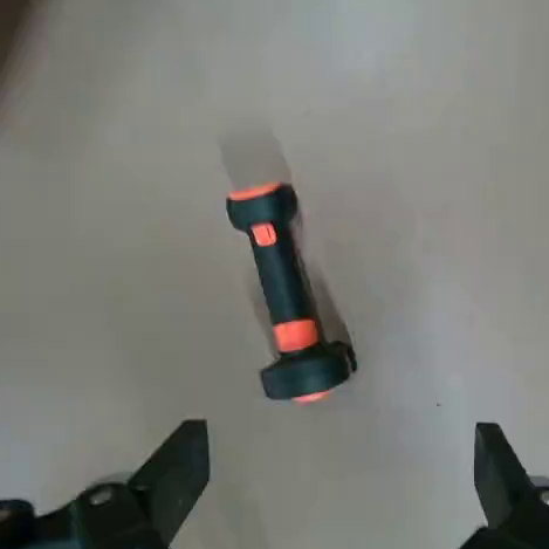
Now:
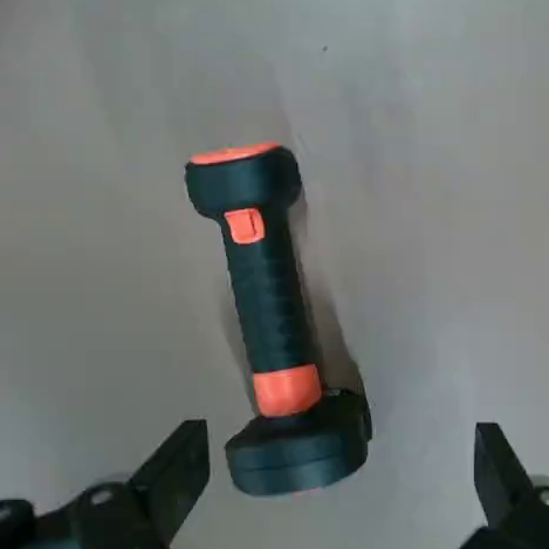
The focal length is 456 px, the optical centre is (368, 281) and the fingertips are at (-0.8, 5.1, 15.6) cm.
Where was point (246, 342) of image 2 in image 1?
[268, 305]
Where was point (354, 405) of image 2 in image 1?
[341, 347]
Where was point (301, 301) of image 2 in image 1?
[301, 281]
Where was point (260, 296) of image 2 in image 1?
[275, 277]
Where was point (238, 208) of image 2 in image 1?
[259, 224]
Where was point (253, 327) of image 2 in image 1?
[272, 295]
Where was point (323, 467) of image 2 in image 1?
[321, 378]
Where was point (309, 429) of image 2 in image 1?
[310, 356]
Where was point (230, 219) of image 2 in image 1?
[254, 231]
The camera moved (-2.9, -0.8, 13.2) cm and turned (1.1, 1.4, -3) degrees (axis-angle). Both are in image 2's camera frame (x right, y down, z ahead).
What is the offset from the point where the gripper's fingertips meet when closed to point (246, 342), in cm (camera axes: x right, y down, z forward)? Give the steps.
Match in image 1: (268, 305)
Lens distortion: small
Corrected for the turn = (268, 305) rotated by (-1.1, -1.4, 3) degrees = (255, 308)
Shift in y = 308 − 342 = -34 px
Pixels from centre = 308 − 281 = 27 px
Depth = (focal length × move down − pixels from centre × move ahead) ÷ shift = (456 × (-0.8) − 27 × 13.2) ÷ (-34) = (-364.8 − 356.4) ÷ (-34) = -721.2 ÷ (-34) = 21.2 cm
Right of the camera = (x − centre x) × depth ÷ focal length = (246 − 368) × 21.2 ÷ 456 = -5.7 cm
Down from the camera = (y − centre y) × depth ÷ focal length = (342 − 281) × 21.2 ÷ 456 = 2.8 cm
From the fingertips = (right, down, depth) − fingertips = (-5.7, 2.8, 21.2) − (-0.8, 5.1, 15.6) = (-4.9, -2.3, 5.6) cm
Would the fingertips close on that exact spot? no
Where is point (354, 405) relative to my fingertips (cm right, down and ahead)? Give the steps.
Match in image 1: (341, 347)
Lens distortion: small
Corrected for the turn = (341, 347) rotated by (-1.1, -1.4, 3) degrees = (326, 354)
Shift in y = 354 − 405 = -51 px
Pixels from centre = 354 − 281 = 73 px
Depth = (focal length × move down − pixels from centre × move ahead) ÷ shift = (456 × (-0.8) − 73 × 13.2) ÷ (-51) = (-364.8 − 963.6) ÷ (-51) = -1328.4 ÷ (-51) = 26.0 cm
Right of the camera = (x − centre x) × depth ÷ focal length = (354 − 368) × 26.0 ÷ 456 = -0.8 cm
Down from the camera = (y − centre y) × depth ÷ focal length = (405 − 281) × 26.0 ÷ 456 = 7.1 cm
From the fingertips = (right, down, depth) − fingertips = (-0.8, 7.1, 26.0) − (-0.8, 5.1, 15.6) = (0.0, 2.0, 10.4) cm
Would the fingertips close on that exact spot? no
